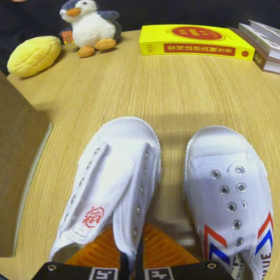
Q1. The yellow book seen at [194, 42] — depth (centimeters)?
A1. That's 28.4 centimeters.

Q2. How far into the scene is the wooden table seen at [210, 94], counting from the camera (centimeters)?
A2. The wooden table seen at [210, 94] sits about 24.8 centimeters away.

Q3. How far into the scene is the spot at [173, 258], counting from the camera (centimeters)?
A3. Approximately 7.7 centimeters.

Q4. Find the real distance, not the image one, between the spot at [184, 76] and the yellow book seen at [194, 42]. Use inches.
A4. Around 4.2 inches, point to point.

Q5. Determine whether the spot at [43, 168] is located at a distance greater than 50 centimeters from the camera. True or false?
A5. false

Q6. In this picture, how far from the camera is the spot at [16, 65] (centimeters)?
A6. The spot at [16, 65] sits about 34.1 centimeters away.

